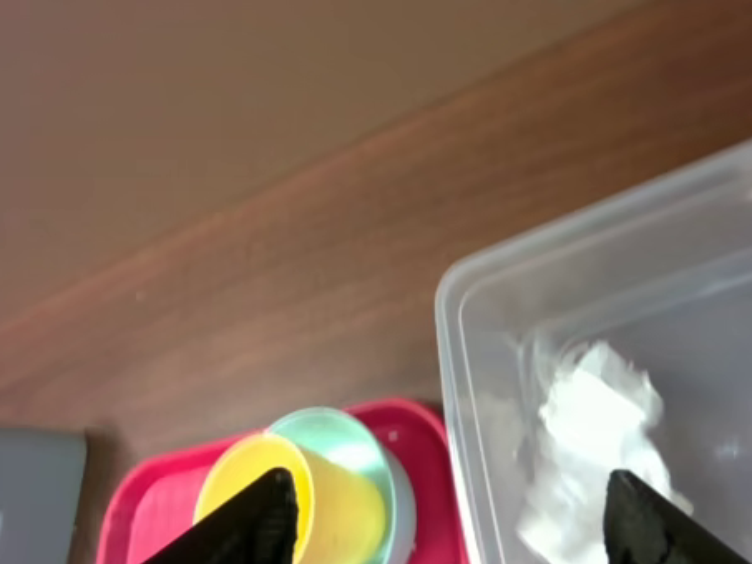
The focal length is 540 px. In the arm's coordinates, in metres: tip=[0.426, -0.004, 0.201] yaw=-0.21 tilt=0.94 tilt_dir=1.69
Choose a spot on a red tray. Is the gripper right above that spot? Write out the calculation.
Red tray: at (153, 500)
Where the gripper would land: (621, 531)
Error right in the picture ≈ -0.346 m
Error up in the picture ≈ 0.023 m
Picture right, in the arm's axes = (cos(yaw), sin(yaw)) = (cos(-0.21), sin(-0.21)) = (0.978, -0.208)
Picture up, in the arm's axes = (-sin(yaw), cos(yaw)) = (0.208, 0.978)
Move = error right × picture right + error up × picture up = -0.346 × (0.978, -0.208) + 0.023 × (0.208, 0.978) = (-0.334, 0.094) m
Goal = tip + move = (0.426, -0.004) + (-0.334, 0.094) = (0.092, 0.090) m
Length of the move = √((-0.334)² + 0.094²) = 0.347 m
Lined up (within 0.02 m)? 0.347 ≥ 0.02, so no
